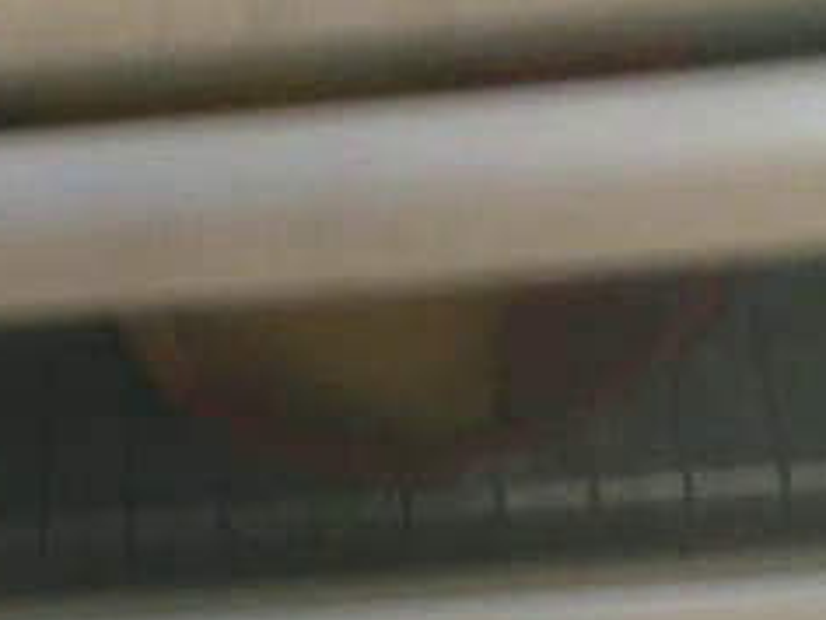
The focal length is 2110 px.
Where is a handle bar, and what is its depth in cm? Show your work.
Location: (236, 197)
Endpoints: (240, 122), (254, 300)
Size in pixels = sqrt((254 - 240)^2 + (300 - 122)^2) = 179 px
Physical size: about 2.5 cm
Distance = focal length * physical size / size in pixels = 2110 * 2.5 / 179 = 29.5 cm
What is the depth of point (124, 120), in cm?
33.3
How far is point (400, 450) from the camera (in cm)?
43.2
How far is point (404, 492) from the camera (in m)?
0.444
